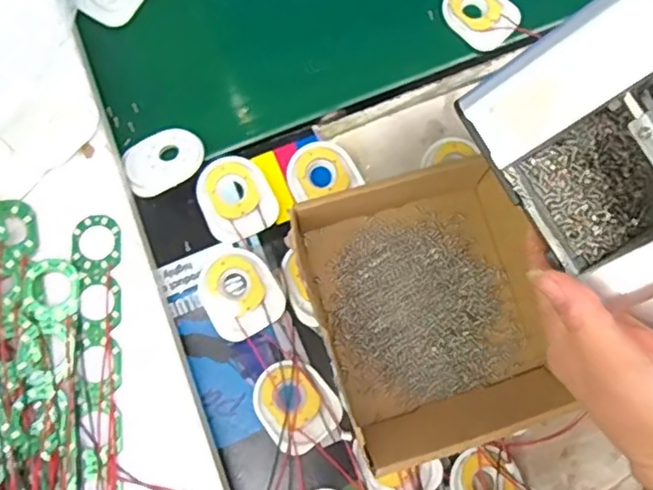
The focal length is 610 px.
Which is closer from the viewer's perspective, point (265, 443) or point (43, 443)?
point (43, 443)

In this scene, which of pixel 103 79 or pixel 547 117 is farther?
pixel 103 79

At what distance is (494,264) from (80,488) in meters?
0.296

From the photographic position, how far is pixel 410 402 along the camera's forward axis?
1.301ft

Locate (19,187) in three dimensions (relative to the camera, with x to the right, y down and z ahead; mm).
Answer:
(-199, -37, 395)

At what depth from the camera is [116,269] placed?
1.290 feet

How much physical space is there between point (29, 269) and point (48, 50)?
153 mm

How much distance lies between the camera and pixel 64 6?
0.414 m

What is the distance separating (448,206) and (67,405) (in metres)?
0.277

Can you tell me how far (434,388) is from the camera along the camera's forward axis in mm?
396

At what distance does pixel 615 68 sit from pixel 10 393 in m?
0.363

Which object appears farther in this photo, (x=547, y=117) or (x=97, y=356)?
(x=97, y=356)

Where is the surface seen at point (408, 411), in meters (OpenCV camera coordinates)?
(0.053, 0.108, 0.395)

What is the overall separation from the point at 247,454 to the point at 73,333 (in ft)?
0.447

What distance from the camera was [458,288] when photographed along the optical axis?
41.0cm

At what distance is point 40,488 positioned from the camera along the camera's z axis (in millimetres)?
353

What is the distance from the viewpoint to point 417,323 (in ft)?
1.314

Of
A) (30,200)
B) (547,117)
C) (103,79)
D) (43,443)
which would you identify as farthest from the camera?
(103,79)

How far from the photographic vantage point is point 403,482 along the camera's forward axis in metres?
0.388

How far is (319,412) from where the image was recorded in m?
0.401

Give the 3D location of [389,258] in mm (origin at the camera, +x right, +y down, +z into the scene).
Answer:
(42, 9, 415)

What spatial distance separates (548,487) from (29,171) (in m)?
0.399

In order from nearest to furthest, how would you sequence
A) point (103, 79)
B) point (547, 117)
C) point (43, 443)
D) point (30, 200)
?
point (547, 117), point (43, 443), point (30, 200), point (103, 79)
